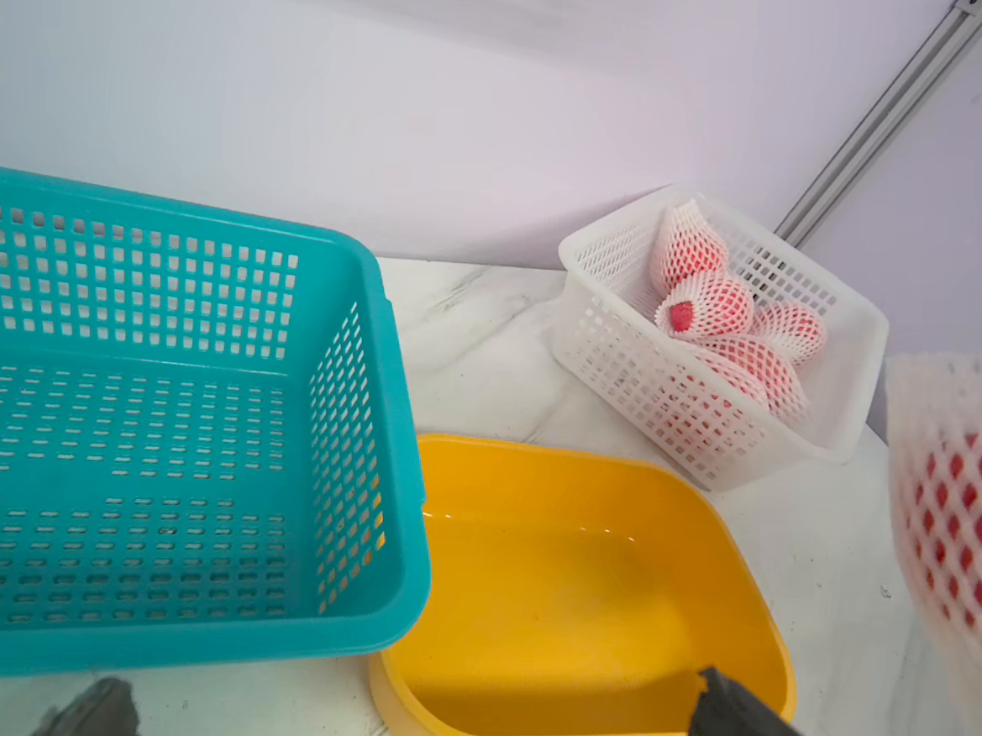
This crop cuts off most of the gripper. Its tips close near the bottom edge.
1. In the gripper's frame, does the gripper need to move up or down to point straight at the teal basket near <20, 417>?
Go down.
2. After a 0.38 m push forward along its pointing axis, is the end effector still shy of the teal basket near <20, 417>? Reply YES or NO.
NO.
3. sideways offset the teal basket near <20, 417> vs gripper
Something like 24.4 cm left.
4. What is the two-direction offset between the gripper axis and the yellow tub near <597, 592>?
It's 11.9 cm right and 20.2 cm down in the gripper's frame.
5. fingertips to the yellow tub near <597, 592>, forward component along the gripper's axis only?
About 22.5 cm along the axis.
